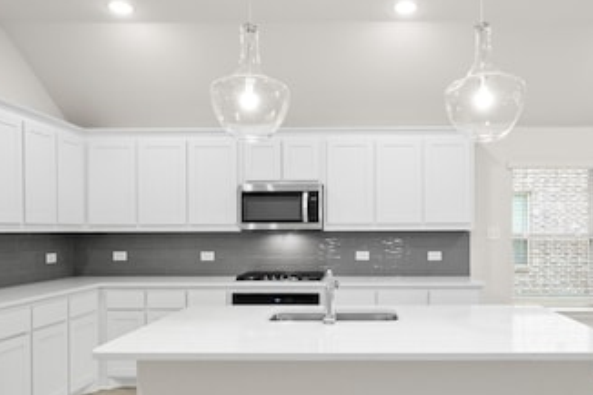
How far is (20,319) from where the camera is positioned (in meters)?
4.27

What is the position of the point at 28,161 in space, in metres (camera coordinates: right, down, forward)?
(-2.01, -0.26, 4.98)

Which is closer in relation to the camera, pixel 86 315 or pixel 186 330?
pixel 186 330

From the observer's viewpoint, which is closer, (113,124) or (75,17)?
(75,17)

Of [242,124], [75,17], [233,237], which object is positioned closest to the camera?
[242,124]

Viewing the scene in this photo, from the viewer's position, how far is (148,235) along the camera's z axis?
20.4 feet

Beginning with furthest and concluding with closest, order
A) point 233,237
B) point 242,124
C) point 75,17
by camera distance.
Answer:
point 233,237 > point 75,17 > point 242,124

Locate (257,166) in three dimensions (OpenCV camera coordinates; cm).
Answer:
(-34, -28, 568)

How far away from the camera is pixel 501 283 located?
5.64 m

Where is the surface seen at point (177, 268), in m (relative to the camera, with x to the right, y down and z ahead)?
(-1.15, 0.71, 6.15)

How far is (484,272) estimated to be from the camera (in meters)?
5.66

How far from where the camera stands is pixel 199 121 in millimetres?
6062

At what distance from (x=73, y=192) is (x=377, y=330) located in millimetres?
3796

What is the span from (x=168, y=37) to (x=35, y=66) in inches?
51.2

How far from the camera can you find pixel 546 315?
3.05 meters

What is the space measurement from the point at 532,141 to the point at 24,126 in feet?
14.4

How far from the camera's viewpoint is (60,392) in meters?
4.70

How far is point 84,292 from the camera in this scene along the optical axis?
517 centimetres

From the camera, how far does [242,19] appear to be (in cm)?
490

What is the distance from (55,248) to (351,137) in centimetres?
298

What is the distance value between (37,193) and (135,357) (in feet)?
10.3

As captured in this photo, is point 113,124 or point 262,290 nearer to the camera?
point 262,290

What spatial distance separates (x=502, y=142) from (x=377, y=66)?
4.90 feet
